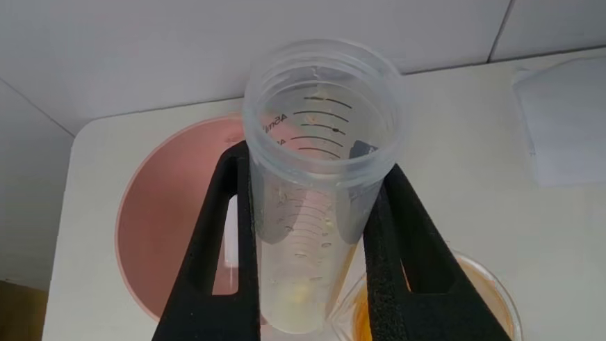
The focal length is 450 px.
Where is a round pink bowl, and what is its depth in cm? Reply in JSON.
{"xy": [165, 191], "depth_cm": 34.0}
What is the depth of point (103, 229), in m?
0.394
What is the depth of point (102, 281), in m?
0.375
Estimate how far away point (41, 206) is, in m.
0.599
